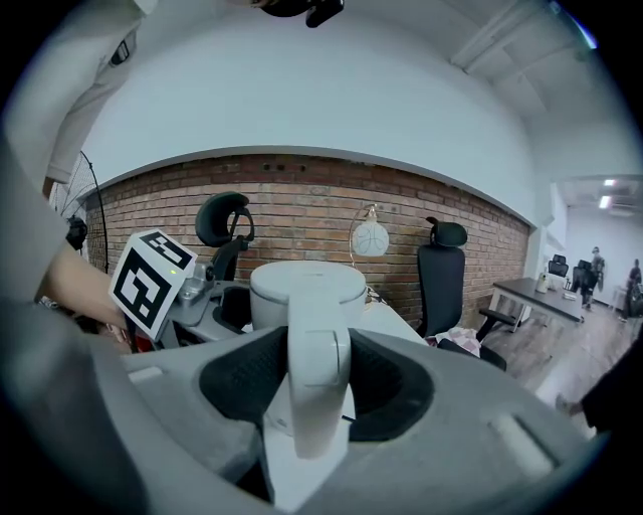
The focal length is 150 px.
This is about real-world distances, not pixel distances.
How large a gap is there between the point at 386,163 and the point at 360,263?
528 mm

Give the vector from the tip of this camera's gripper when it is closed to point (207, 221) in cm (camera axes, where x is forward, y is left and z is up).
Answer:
(23.8, 29.4, 13.6)

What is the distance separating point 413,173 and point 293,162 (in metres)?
0.671

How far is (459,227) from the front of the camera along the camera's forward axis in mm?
655

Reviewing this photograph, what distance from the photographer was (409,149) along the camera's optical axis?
1.977ft

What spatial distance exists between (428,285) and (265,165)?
1001 mm

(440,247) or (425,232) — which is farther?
(425,232)

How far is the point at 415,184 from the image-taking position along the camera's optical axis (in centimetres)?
75.2

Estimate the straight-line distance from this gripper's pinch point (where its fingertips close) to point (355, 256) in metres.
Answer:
0.724

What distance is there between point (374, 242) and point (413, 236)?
502 mm

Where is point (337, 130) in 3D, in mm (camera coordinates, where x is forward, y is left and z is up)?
(574, -74, 555)

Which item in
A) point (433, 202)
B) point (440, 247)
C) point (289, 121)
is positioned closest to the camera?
point (289, 121)

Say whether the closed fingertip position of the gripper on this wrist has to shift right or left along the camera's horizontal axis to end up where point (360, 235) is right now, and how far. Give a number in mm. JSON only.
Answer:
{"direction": "right", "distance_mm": 140}

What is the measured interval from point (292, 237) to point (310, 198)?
21.8 cm

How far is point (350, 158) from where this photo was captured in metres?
0.650

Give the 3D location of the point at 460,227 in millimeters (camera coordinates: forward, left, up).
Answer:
(656, -774, 140)

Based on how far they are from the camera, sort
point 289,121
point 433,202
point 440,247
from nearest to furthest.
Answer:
point 289,121
point 440,247
point 433,202

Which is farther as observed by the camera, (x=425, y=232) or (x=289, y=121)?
(x=425, y=232)

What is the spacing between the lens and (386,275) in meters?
0.836

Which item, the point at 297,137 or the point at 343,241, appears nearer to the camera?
the point at 297,137

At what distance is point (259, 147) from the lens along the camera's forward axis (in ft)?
1.902

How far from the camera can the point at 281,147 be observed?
588 millimetres

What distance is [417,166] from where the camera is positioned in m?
0.616

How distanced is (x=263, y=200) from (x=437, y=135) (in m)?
1.029

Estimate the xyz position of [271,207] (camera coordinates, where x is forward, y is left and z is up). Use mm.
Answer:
(726, 246, 228)

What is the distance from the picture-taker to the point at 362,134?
1.909ft

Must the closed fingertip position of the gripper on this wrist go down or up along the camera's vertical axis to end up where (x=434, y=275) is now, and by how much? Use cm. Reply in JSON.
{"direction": "down", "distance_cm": 5.7}
